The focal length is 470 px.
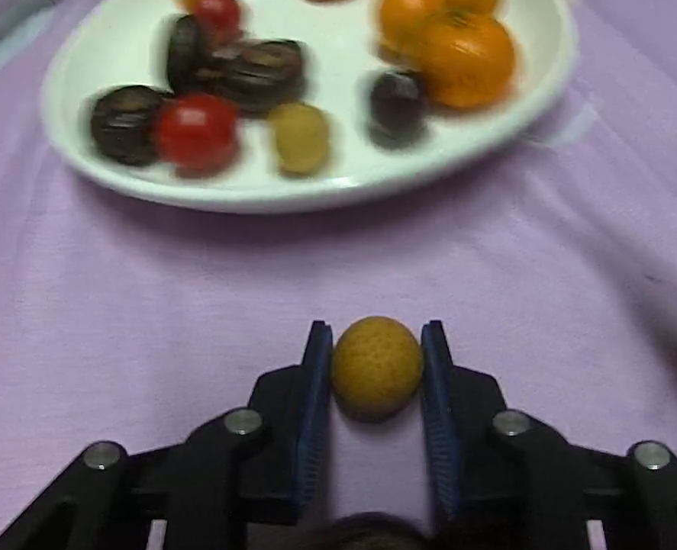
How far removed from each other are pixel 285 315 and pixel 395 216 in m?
0.052

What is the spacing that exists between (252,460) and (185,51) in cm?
15.7

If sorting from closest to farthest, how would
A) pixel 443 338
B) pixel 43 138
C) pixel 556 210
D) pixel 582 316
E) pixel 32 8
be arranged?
pixel 443 338 < pixel 582 316 < pixel 556 210 < pixel 43 138 < pixel 32 8

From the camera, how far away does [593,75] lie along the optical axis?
7.64 inches

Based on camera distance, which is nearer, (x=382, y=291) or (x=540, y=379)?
(x=540, y=379)

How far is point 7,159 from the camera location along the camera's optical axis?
8.16 inches

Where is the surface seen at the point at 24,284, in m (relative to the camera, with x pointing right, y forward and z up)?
(-0.129, 0.161, -0.008)

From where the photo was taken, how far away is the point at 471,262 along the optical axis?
0.494 ft

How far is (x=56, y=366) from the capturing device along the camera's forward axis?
0.143 meters

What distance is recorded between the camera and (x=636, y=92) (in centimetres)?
18.4

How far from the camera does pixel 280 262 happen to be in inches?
6.22

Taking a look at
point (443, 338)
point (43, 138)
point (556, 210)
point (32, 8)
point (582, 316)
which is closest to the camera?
point (443, 338)

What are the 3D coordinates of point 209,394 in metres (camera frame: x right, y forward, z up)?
(-0.039, 0.137, -0.037)

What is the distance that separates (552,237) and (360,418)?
0.291 feet

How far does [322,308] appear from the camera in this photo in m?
0.148

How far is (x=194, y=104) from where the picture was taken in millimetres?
155

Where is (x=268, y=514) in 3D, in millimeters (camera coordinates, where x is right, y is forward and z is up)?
(-12, 72, -41)

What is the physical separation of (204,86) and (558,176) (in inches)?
5.76

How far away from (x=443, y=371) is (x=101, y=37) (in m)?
0.245

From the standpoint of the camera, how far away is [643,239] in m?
0.145

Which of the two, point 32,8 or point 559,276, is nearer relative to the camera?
point 559,276

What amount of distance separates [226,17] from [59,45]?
172 millimetres

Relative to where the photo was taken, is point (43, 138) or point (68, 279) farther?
point (43, 138)
